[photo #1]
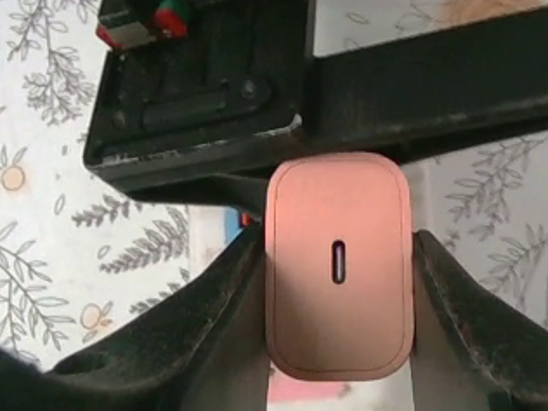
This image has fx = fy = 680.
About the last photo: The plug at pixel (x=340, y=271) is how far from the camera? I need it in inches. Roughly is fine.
About 5 inches
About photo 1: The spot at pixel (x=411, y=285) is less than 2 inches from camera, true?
No
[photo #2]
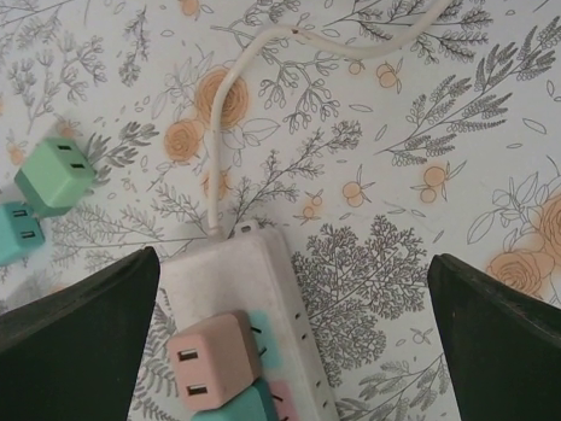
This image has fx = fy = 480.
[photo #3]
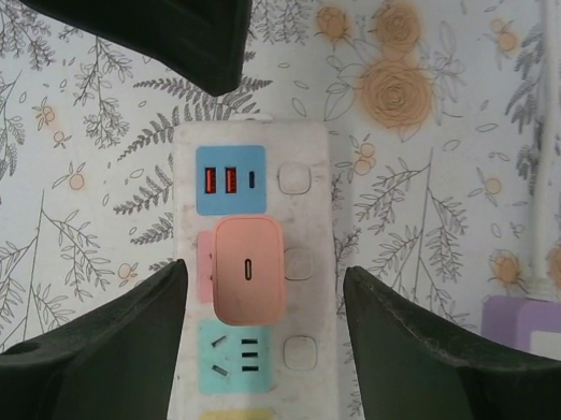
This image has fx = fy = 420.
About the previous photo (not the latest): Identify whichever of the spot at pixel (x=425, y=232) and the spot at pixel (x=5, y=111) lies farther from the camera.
The spot at pixel (x=5, y=111)
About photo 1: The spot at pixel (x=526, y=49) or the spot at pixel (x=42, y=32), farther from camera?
The spot at pixel (x=42, y=32)
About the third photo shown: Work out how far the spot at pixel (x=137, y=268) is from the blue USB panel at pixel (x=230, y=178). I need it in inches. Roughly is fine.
About 3 inches
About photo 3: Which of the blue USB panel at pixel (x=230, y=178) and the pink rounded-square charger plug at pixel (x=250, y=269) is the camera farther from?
The blue USB panel
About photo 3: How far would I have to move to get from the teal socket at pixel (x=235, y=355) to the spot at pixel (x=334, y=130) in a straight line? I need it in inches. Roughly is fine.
About 5 inches
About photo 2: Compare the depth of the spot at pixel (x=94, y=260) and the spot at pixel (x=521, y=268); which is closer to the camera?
The spot at pixel (x=521, y=268)
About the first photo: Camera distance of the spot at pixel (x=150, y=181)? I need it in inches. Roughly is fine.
About 6 inches
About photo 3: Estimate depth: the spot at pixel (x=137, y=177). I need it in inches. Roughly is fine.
About 9 inches
